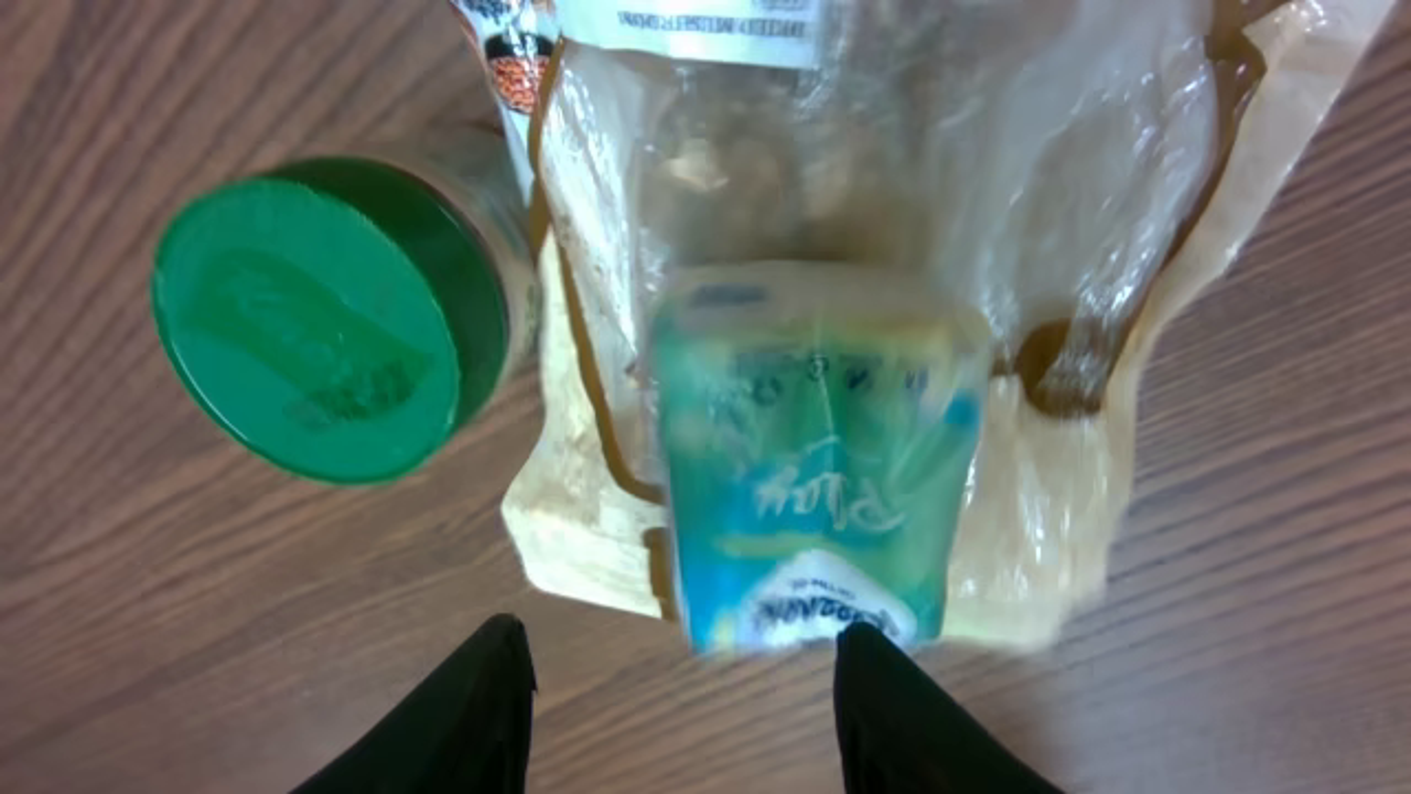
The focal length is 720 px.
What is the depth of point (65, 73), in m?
0.212
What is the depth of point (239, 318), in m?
0.140
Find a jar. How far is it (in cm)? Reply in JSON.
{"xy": [345, 287], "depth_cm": 13.4}
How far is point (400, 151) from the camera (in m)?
0.206
